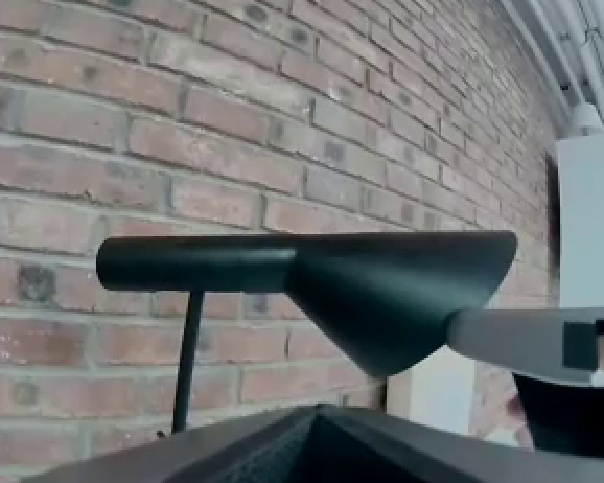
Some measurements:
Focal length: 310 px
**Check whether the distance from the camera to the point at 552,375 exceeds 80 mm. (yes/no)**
Yes.

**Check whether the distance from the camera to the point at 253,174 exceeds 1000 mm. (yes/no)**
No.

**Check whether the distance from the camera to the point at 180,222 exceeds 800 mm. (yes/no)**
No.

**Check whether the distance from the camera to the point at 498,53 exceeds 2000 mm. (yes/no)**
No.

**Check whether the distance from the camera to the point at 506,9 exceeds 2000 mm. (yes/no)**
No.

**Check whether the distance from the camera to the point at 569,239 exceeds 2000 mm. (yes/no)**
No.

